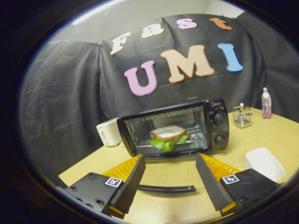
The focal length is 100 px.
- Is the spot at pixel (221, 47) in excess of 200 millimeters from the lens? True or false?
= True
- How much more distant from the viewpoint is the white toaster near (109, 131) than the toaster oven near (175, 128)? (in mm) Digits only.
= 268
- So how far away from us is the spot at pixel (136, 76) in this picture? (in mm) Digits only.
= 832
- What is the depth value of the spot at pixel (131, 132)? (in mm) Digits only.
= 351
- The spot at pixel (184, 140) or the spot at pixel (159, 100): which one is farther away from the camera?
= spot at pixel (159, 100)
